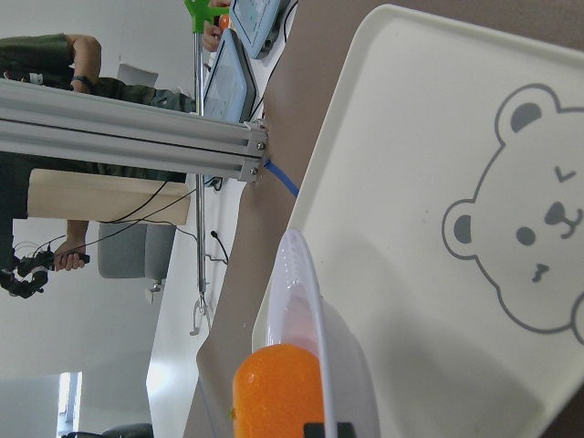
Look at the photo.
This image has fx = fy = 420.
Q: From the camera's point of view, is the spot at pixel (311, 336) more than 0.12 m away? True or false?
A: True
